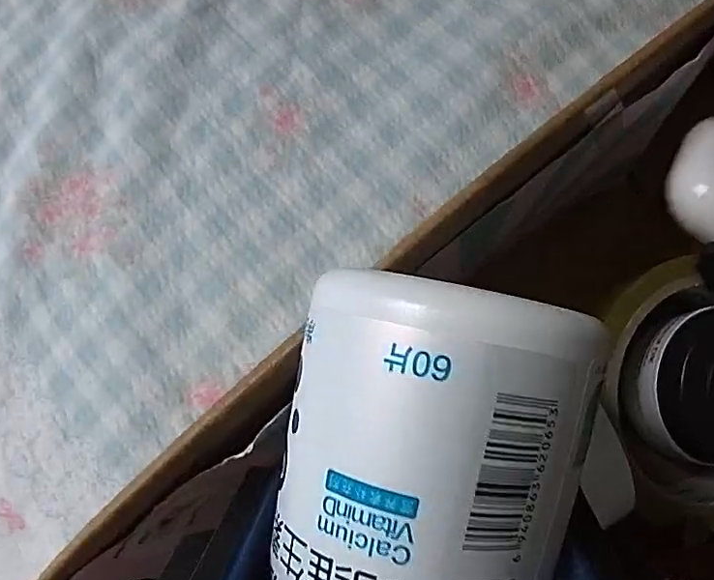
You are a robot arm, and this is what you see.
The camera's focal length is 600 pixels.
Depth to pixel (x=312, y=146), please.
0.235 m

Please tell me the depth of pixel (x=97, y=294) as seen from the camera.
0.235 m

Of the two, pixel (x=390, y=107) and pixel (x=651, y=449), which is closest to the camera?
Pixel (x=651, y=449)

0.1 m — is pixel (x=10, y=419) closer than that to the camera? Reply YES or NO.
NO

how far away is pixel (x=578, y=59) from the camera in this shot
0.230 m

